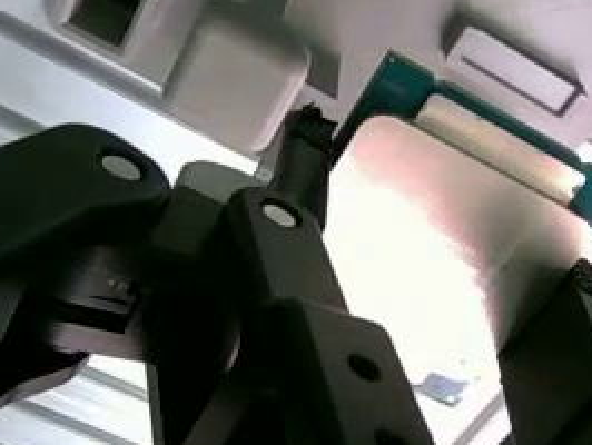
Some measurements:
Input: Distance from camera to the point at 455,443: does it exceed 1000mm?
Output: No
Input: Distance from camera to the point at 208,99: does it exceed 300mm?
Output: No
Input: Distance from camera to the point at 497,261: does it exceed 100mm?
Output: Yes
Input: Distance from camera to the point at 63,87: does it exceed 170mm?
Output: Yes
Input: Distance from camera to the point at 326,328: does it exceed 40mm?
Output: Yes
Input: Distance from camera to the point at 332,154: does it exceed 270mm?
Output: No
